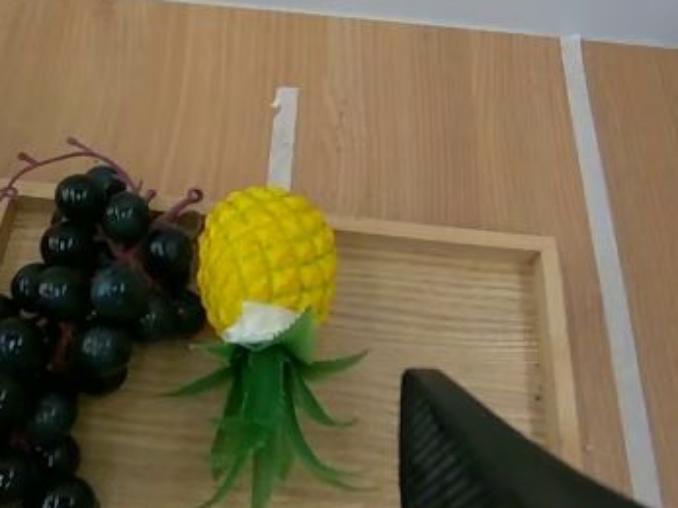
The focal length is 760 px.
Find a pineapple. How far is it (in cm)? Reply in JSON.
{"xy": [268, 258], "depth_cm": 29.0}
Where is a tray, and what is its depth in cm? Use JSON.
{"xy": [469, 309], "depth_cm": 34.6}
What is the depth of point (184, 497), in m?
0.298
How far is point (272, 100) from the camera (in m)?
0.416
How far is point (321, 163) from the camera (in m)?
0.396
